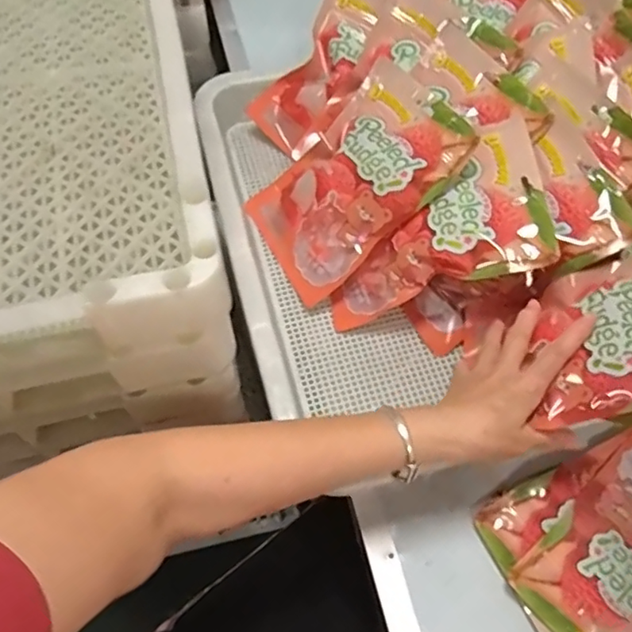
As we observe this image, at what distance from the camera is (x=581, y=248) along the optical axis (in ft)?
1.57

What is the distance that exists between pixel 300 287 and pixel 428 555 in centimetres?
27.4

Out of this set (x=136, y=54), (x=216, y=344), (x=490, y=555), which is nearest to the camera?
(x=216, y=344)

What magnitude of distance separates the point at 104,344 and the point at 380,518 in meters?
0.27

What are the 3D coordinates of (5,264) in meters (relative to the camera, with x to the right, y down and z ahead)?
(-0.198, -0.031, 0.387)

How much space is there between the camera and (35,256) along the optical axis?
1.279 feet

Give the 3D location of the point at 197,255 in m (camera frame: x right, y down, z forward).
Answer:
(-0.067, -0.033, 0.336)

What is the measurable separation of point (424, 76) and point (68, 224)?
37.7 cm

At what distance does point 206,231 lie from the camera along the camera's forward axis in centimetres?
34.5

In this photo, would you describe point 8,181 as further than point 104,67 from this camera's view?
No

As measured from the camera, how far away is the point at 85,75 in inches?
19.13

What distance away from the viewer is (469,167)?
1.706 ft

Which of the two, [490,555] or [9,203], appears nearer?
[9,203]

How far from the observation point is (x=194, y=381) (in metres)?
0.40

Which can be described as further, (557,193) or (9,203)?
(557,193)

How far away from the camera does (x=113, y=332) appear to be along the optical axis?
0.34 meters

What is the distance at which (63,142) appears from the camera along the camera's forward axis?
0.45 meters

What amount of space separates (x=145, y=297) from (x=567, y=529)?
371 mm

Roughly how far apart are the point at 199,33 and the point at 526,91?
1.529 ft

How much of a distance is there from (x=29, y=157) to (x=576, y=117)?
1.490ft

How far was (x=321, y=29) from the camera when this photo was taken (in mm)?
674

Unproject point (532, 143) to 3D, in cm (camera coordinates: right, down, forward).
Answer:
(19.6, -15.4, 52.3)

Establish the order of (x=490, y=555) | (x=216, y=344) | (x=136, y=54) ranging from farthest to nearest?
(x=136, y=54) → (x=490, y=555) → (x=216, y=344)
